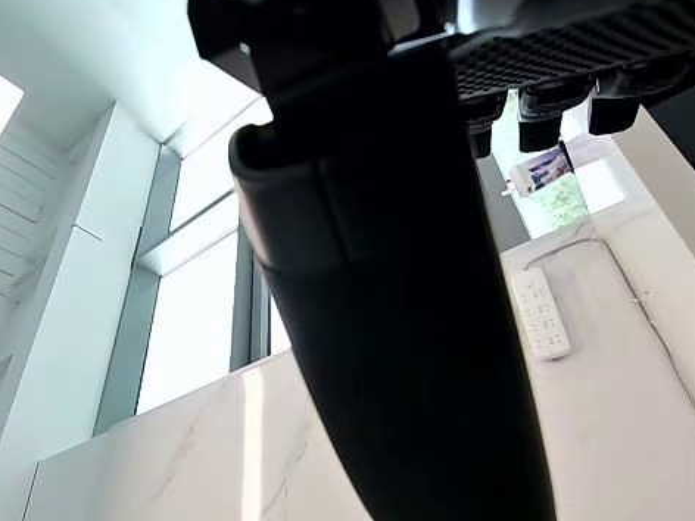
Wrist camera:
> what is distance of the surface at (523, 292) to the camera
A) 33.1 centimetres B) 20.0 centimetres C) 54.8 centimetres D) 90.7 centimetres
D) 90.7 centimetres
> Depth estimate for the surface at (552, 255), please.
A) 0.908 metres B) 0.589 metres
A) 0.908 metres
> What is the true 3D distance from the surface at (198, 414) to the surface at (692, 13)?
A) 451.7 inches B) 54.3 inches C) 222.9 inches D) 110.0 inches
B) 54.3 inches
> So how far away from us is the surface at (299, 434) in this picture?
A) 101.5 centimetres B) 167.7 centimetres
A) 101.5 centimetres
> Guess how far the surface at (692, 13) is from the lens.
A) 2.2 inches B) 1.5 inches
A) 2.2 inches
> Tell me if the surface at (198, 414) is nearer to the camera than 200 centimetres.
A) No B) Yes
B) Yes
